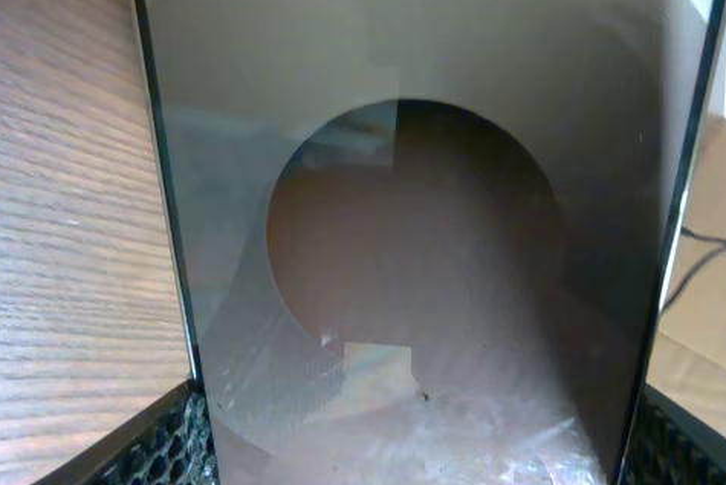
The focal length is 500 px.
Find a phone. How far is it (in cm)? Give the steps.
Position in the image: (430, 112)
Opposite edges: (171, 233), (677, 233)
Size in pixels = 677 - 171 = 506 px
True size ~ 8.3 cm
Distance from the camera = focal length * true size / size in pixels = 500 * 8.3 / 506 = 8.2 cm
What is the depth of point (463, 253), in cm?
8.4
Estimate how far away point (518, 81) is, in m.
0.074
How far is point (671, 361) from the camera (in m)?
0.888
